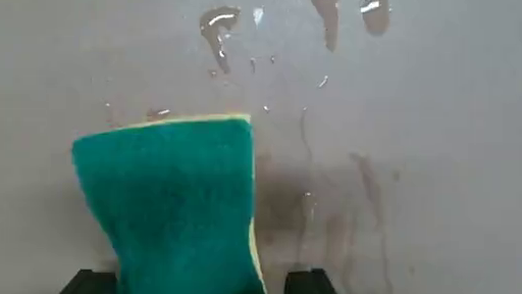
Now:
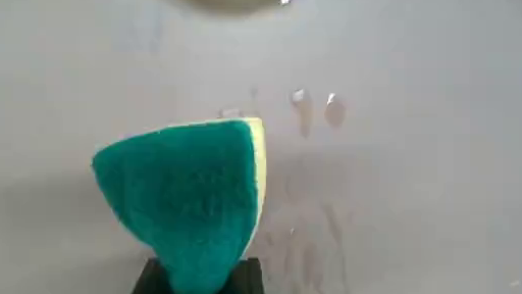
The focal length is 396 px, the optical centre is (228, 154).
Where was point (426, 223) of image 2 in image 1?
out of view
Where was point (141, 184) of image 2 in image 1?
moved
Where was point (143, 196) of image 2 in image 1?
moved
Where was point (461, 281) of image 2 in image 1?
out of view
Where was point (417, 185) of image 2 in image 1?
[515, 118]
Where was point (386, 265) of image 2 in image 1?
[462, 246]
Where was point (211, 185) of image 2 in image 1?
moved
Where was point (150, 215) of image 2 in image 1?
moved
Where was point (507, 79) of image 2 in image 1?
out of view
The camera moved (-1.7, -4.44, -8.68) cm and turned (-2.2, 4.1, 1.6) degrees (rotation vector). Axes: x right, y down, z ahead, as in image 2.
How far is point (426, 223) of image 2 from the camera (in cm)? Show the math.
Same point in image 1: out of view, so can't triangulate
Depth ≈ 25.9 cm
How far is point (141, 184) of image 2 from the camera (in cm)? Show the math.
Same point in image 1: it moved, so can't triangulate
Depth ≈ 12.0 cm
